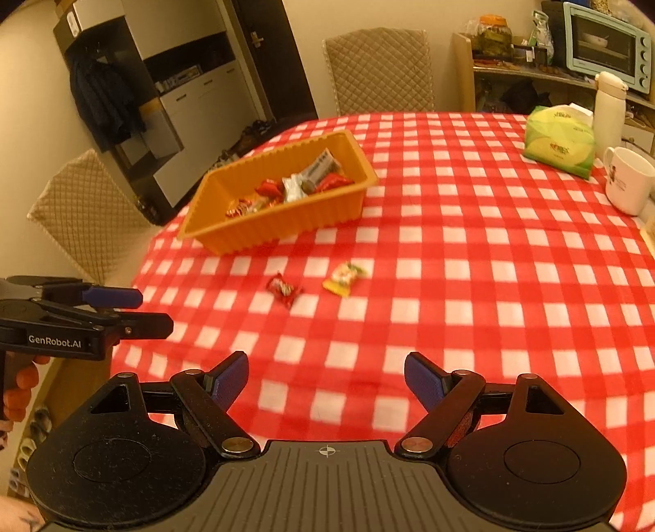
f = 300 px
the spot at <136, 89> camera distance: 1679 mm
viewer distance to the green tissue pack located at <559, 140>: 354 mm
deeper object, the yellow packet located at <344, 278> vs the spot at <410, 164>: the spot at <410, 164>
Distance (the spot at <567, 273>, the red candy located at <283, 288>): 333 mm
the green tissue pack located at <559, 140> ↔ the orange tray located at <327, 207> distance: 406 mm
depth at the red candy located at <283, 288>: 344 mm
